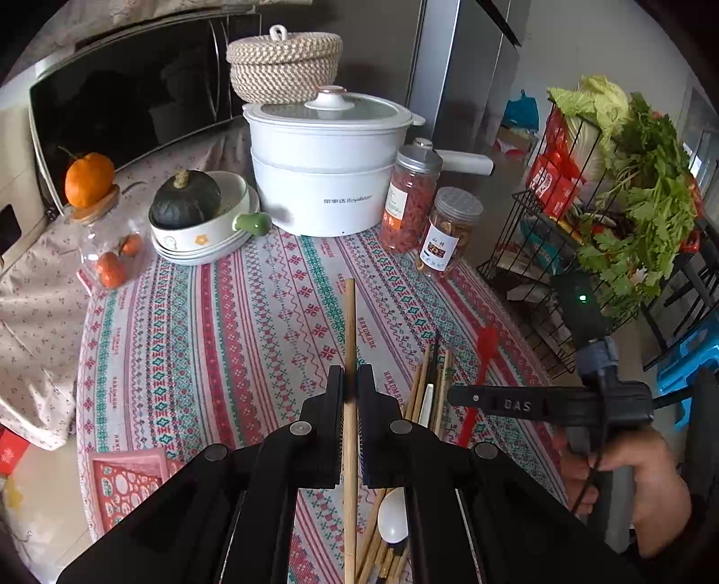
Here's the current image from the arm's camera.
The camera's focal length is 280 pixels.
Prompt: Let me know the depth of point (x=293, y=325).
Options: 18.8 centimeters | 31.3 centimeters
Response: 31.3 centimeters

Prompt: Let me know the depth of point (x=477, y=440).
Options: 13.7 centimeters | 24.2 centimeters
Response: 24.2 centimeters

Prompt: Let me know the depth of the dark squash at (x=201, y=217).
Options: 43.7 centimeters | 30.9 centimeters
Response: 30.9 centimeters

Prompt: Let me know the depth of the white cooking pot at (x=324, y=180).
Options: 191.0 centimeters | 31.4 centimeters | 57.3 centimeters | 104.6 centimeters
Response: 31.4 centimeters

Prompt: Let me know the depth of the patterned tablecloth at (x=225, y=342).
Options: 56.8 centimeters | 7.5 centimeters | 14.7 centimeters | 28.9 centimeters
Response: 28.9 centimeters

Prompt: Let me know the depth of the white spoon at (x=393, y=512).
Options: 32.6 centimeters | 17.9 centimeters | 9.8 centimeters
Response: 17.9 centimeters

